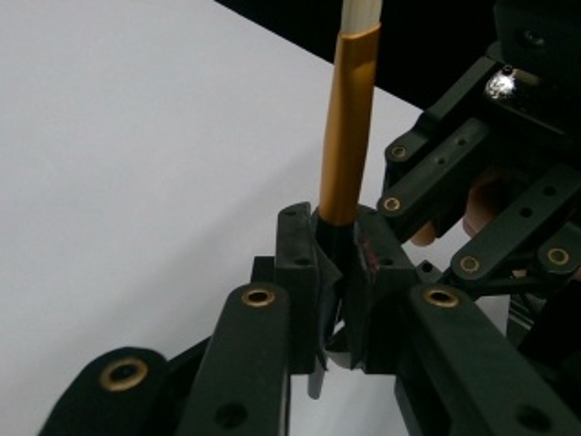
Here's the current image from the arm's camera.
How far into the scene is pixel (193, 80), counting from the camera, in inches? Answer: 13.5 inches
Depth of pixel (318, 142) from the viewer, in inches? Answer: 13.2 inches
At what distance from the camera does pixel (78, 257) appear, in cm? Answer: 19.9 centimeters
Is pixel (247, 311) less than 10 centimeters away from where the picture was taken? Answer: yes
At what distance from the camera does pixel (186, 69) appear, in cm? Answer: 35.3 centimeters
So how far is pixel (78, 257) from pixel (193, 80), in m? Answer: 0.203 meters
